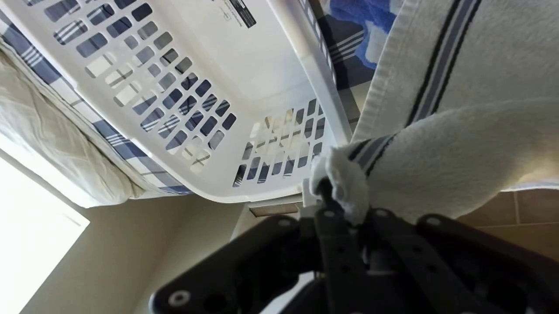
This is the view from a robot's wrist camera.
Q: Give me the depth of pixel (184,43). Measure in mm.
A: Pixel (184,43) sits about 705 mm away.
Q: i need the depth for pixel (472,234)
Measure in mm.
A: It's about 112 mm away.
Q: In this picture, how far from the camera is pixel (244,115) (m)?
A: Estimated at 0.811 m.
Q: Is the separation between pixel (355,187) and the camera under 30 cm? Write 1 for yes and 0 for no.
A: 1
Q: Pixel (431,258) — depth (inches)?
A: That's 3.6 in.
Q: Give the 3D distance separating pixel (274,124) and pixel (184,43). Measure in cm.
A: 27.0 cm
